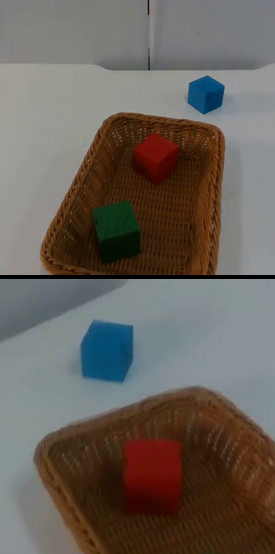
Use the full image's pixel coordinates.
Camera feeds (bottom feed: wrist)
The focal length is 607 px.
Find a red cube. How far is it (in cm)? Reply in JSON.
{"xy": [152, 475], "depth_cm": 52.5}
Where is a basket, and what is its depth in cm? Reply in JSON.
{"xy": [80, 517], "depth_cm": 49.6}
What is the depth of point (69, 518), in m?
0.50
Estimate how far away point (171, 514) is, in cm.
55.5
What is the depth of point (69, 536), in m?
0.56
